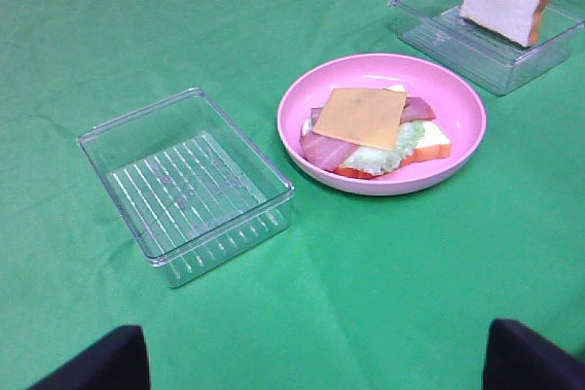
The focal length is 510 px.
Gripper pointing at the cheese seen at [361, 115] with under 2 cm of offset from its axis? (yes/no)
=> No
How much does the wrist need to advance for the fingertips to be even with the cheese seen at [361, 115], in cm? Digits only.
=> 41.5
